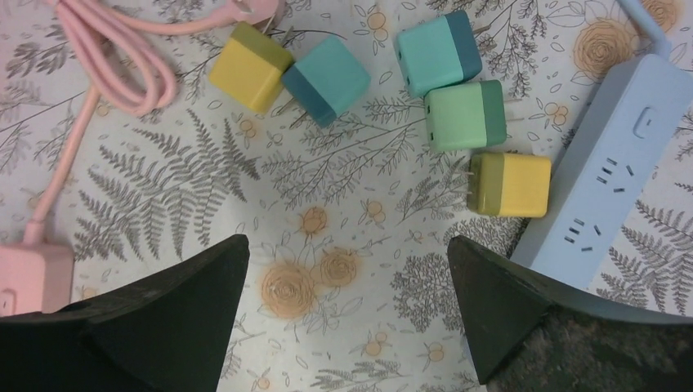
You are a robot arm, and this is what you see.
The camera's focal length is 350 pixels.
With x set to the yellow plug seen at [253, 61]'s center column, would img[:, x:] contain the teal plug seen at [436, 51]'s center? yes
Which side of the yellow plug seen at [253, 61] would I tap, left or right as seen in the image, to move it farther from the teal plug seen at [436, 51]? right
